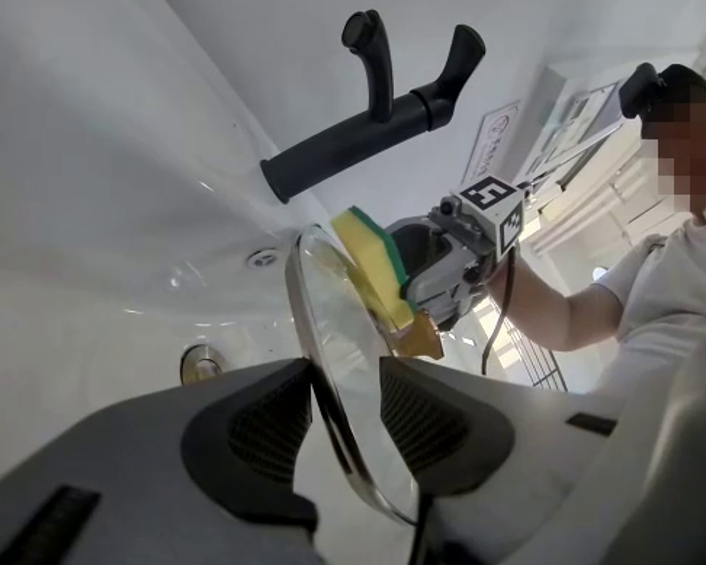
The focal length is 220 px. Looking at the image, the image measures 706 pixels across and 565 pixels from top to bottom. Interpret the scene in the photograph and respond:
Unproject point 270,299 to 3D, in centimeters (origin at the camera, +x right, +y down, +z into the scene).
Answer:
(-9.4, 2.1, 24.2)

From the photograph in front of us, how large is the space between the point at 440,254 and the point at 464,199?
79 mm

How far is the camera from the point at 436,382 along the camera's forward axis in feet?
0.239

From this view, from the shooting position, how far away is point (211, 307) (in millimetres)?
187

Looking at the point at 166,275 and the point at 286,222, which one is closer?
the point at 166,275

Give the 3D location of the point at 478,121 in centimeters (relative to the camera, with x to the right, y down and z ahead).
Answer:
(25.1, -30.3, 32.2)

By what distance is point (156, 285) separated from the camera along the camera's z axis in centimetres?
12.3

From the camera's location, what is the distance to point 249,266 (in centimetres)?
17.0

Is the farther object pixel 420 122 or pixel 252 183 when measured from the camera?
pixel 420 122

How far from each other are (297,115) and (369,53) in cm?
13.1

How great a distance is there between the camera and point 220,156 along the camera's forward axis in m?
0.105

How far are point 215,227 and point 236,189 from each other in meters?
0.026

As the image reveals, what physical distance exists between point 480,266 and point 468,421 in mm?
221

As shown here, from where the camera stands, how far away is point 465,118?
30.5 centimetres

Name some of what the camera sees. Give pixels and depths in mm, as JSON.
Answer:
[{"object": "drain", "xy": [201, 363], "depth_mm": 172}]

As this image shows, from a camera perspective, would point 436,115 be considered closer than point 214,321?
Yes

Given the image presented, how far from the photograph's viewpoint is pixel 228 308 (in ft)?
0.681

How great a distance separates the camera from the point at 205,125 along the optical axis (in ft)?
0.306
